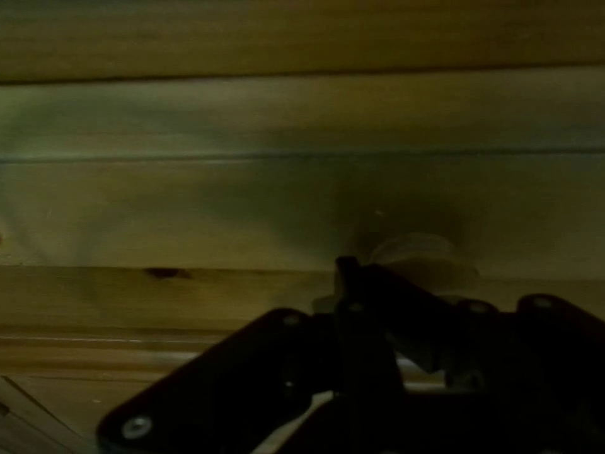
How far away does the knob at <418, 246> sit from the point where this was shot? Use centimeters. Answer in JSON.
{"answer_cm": 16.0}
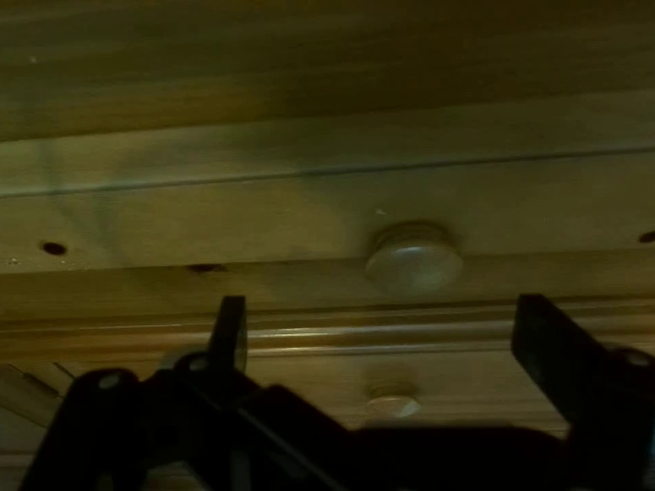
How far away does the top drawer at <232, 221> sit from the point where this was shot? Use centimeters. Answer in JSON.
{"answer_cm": 21.9}
